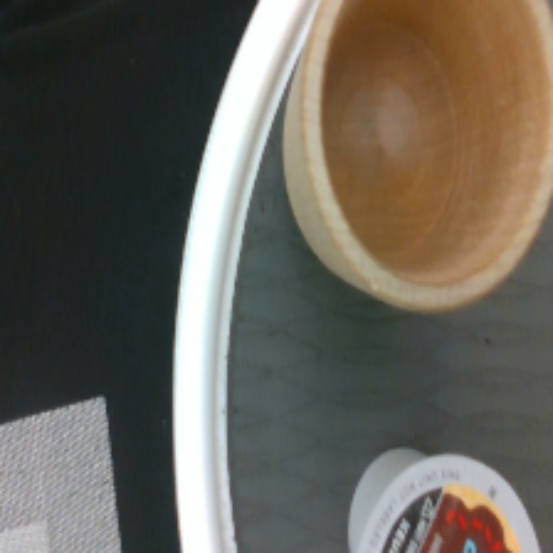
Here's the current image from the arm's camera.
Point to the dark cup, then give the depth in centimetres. There isn't a dark cup in this view.
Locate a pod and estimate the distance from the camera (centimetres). (445, 512), 16.0 centimetres
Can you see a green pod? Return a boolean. False
